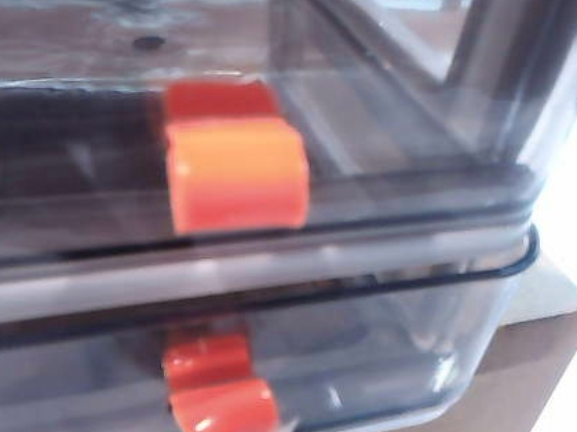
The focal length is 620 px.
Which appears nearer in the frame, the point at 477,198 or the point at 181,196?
the point at 181,196

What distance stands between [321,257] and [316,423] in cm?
4.2

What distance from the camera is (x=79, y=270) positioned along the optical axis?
9.2cm

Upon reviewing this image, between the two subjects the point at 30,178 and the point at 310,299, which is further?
the point at 310,299

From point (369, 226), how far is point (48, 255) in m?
0.052

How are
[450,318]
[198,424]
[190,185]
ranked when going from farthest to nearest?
[450,318]
[198,424]
[190,185]

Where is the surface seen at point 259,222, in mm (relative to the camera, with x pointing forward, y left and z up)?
(83, 4, -1)

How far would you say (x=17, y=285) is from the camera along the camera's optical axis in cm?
8.9

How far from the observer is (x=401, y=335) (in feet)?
0.408

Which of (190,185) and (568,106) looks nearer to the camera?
(190,185)

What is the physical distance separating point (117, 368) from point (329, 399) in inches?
1.72

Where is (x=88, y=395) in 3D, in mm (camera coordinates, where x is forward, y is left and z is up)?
(108, 35, -31)

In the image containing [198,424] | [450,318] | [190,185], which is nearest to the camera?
[190,185]

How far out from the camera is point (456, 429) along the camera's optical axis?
0.200 metres

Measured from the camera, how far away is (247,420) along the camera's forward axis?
102 mm

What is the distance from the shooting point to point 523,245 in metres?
0.123

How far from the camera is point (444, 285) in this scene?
12.2 cm

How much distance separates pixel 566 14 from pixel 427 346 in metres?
0.067

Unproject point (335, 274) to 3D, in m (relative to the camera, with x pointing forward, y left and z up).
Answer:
(0.108, -0.008, -0.010)

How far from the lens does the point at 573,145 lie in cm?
48.6

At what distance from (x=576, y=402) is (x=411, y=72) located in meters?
0.232

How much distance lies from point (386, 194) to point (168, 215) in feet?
0.120

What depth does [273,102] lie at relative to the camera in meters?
0.086
